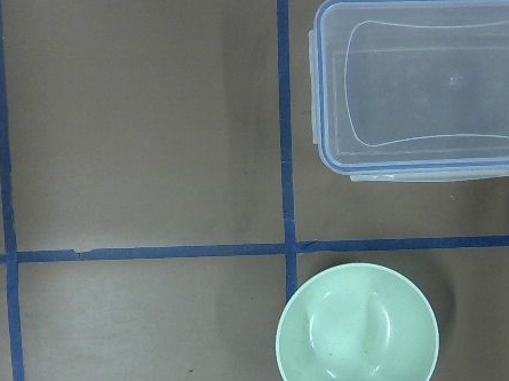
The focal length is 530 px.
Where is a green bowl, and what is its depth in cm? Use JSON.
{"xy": [356, 333], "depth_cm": 48.0}
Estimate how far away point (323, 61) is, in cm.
38.8
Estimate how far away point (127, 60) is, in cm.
45.4
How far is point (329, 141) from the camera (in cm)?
39.3
